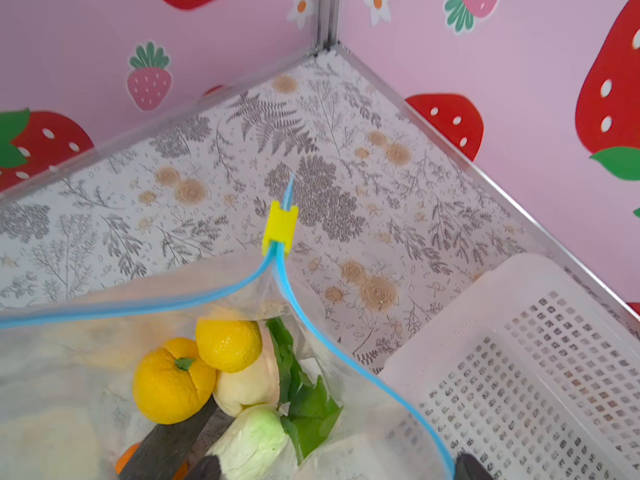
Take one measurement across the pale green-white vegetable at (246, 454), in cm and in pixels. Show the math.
Actual size ≈ 4.7 cm
Opposite edges: (223, 434), (265, 471)
Apparent size = √((265 - 223)² + (471 - 434)²) = 56 px
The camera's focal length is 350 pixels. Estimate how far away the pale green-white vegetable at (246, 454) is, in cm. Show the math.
Depth = focal length × actual size / apparent size = 350 × 4.7 / 56 = 29.4 cm
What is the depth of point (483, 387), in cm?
40.4
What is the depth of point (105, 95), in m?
0.492
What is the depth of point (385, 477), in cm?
35.8
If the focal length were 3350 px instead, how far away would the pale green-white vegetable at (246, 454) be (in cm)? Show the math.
Depth = focal length × actual size / apparent size = 3350 × 4.7 / 56 = 281.2 cm
